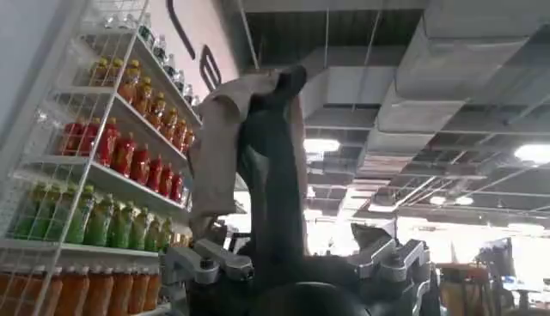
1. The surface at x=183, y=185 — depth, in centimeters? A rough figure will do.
158 centimeters
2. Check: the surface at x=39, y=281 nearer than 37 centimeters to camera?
No
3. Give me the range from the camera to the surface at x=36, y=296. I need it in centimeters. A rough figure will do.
80 centimeters
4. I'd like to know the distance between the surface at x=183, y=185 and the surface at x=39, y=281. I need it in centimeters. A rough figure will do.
82 centimeters
